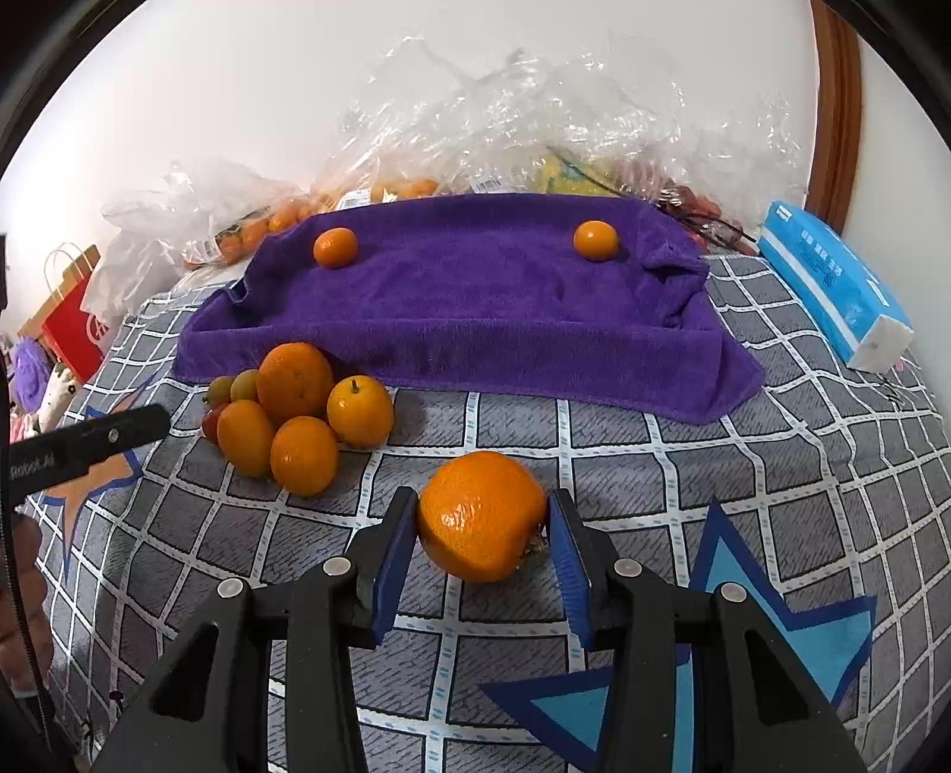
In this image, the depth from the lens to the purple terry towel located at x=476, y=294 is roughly 9.3 in.
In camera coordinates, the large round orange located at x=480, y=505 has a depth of 3.9 in.
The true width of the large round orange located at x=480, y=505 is 1.3 in.
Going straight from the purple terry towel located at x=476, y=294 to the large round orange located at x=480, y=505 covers 6.7 in.
